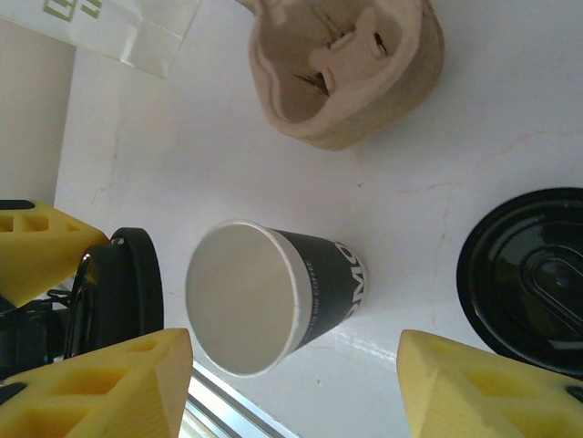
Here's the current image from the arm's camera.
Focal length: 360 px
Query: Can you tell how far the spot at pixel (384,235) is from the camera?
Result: Somewhere near 263mm.
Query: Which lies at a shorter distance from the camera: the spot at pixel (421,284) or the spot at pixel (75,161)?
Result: Should be the spot at pixel (421,284).
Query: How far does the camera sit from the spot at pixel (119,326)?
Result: Around 135mm.
